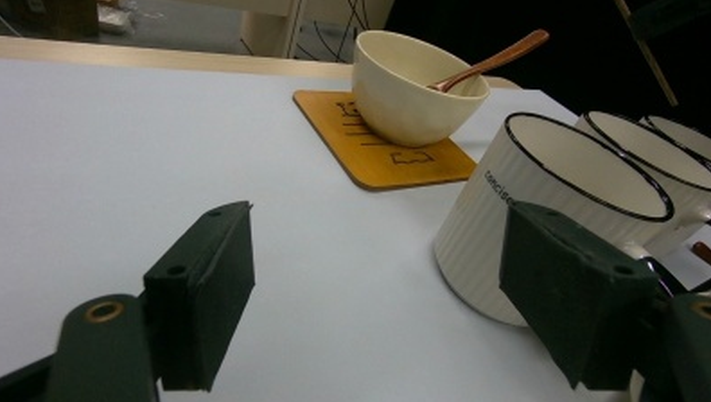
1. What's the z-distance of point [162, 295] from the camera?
2.5 in.
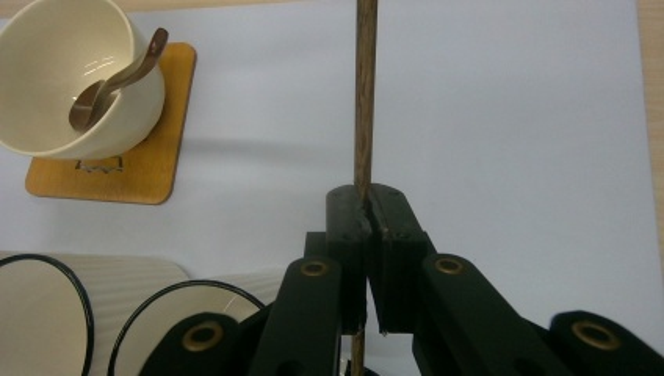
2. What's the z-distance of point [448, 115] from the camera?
9.6 in.
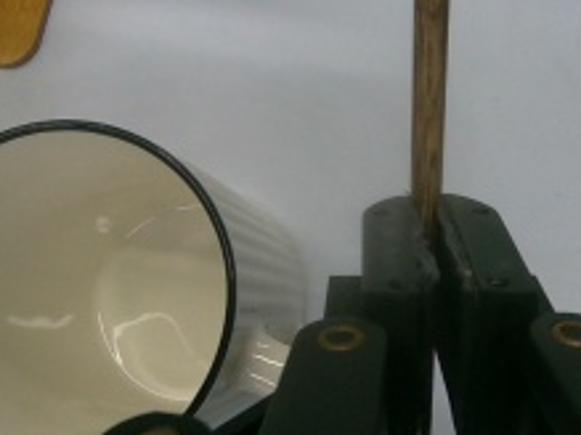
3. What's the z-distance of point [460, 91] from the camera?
8.8 in.
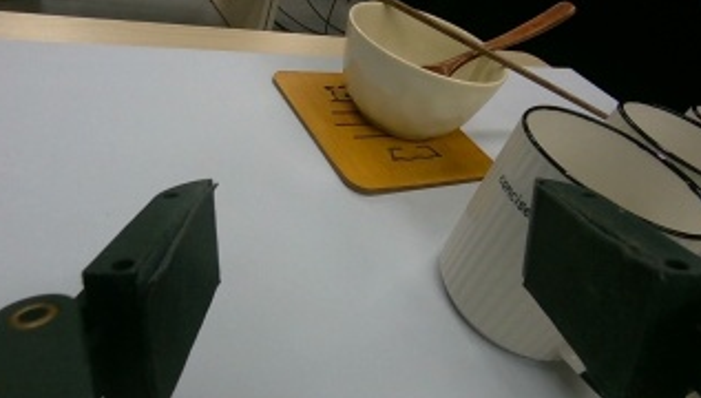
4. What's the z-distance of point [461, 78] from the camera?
14.8 in.
